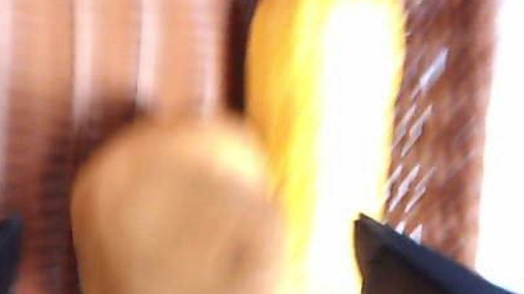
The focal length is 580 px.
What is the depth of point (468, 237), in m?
0.23
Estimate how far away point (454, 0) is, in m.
0.23
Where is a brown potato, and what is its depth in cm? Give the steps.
Location: (179, 231)
Edge pixels: (83, 289), (286, 259)
Size in the image = √((286 − 83)² + (289 − 259)²) = 205 px
Real size ≈ 6.1 cm
Depth = focal length × real size ÷ size in the image = 580 × 6.1 ÷ 205 = 17.3 cm
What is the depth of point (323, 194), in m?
0.20
